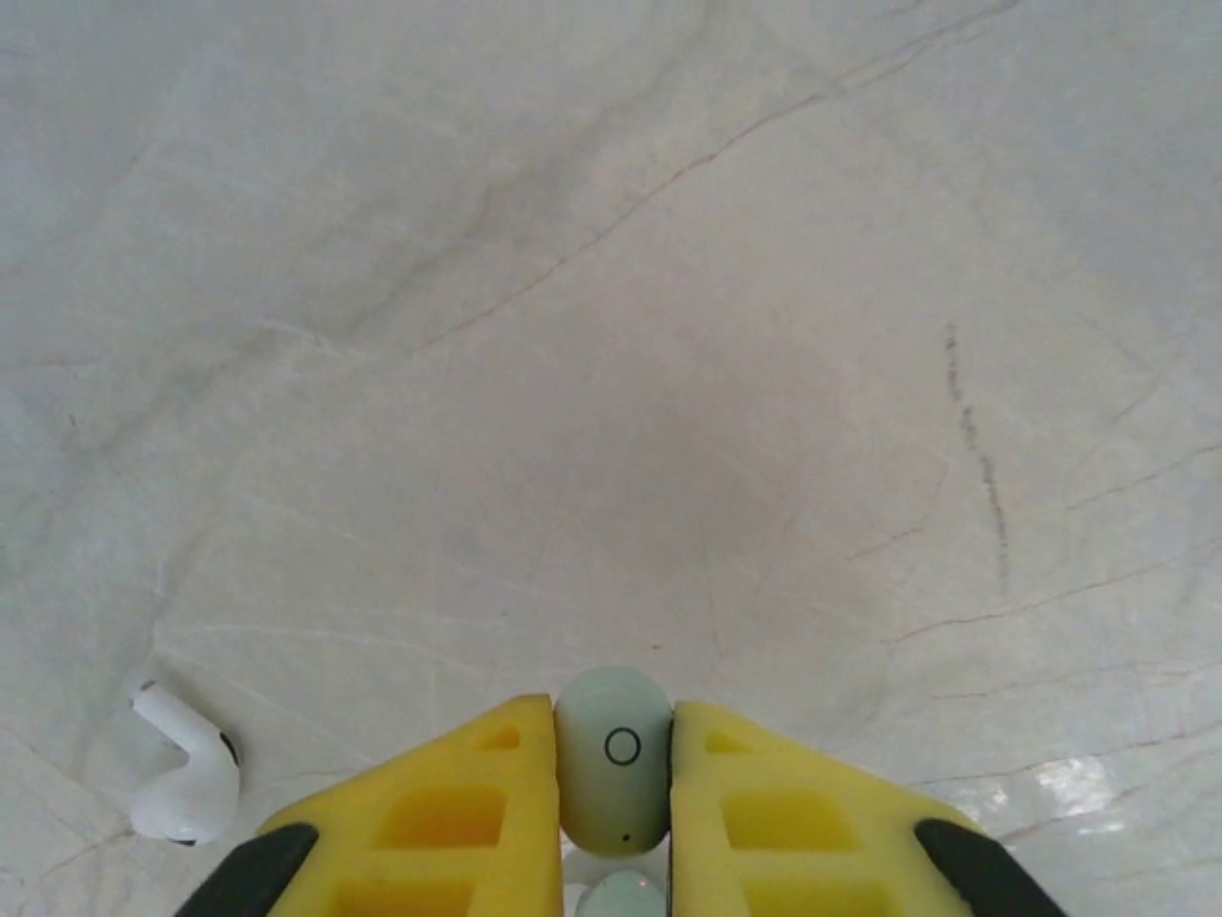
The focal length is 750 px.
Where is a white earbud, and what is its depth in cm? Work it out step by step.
Pixel: (188, 807)
Endpoints: (184, 843), (186, 705)
Span in the image = √((186 - 184)² + (843 - 705)²) = 138 px
Physical span ≈ 2.5 cm
Distance from the camera = focal length × physical span / span in the image = 750 × 2.5 / 138 = 13.6 cm
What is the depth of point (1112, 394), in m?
0.119
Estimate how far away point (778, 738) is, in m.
0.079
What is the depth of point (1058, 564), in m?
0.122
